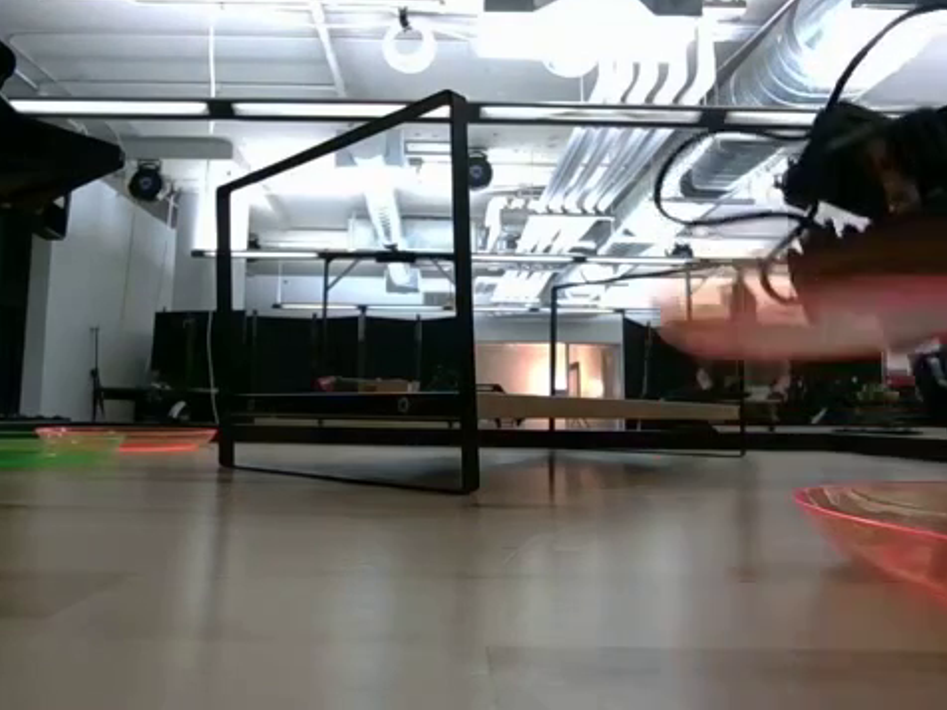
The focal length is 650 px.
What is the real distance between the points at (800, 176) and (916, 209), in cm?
10.7
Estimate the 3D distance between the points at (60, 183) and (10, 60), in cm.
10.2
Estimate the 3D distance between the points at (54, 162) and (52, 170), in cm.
0.5
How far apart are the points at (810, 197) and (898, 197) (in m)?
0.113
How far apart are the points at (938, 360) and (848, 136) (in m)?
0.154
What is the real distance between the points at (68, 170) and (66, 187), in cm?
2.2
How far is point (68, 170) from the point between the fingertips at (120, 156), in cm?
3.0
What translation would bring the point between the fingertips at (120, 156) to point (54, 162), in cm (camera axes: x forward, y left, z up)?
-1.6, 3.0, -0.8
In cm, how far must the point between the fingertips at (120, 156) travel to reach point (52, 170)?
3.8
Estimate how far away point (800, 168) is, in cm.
46.0
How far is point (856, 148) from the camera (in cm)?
35.9
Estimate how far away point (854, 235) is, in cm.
41.6
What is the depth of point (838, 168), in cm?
38.5
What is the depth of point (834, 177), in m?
0.382
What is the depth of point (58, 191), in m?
0.400
